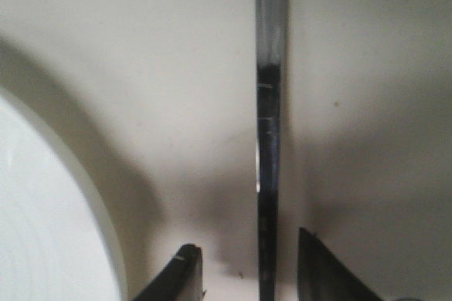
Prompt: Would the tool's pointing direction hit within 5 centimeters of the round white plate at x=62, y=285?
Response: No.

